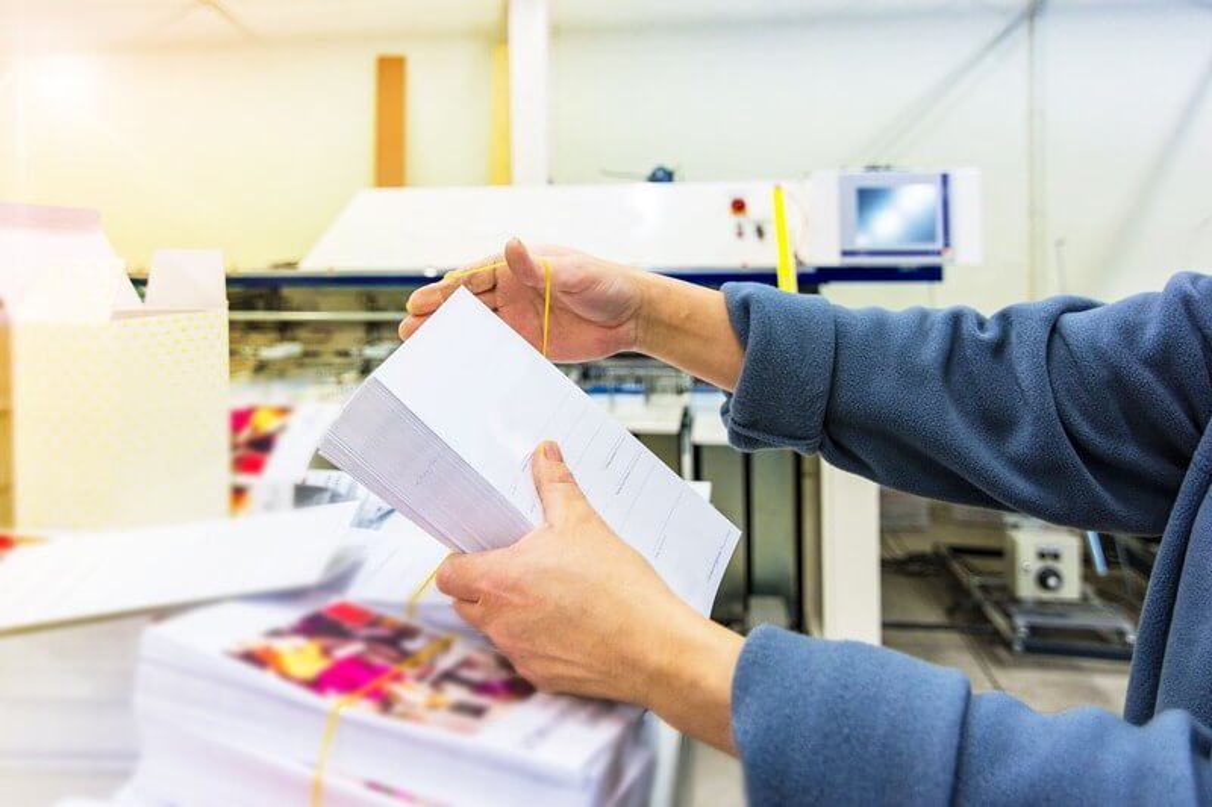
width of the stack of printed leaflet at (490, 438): 126 mm
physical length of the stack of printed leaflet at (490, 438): 218 mm
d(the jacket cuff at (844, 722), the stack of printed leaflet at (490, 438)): 229 mm
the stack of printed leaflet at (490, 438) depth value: 513 mm
